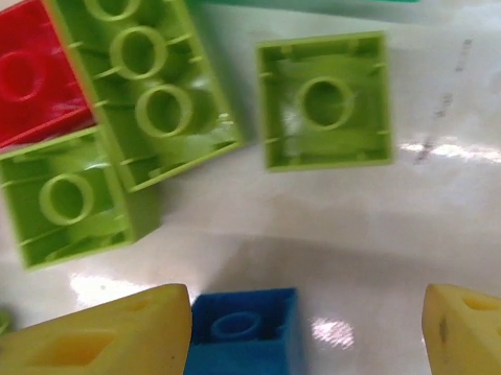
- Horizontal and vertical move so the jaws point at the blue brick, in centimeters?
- Left 1.4 cm, down 1.2 cm.
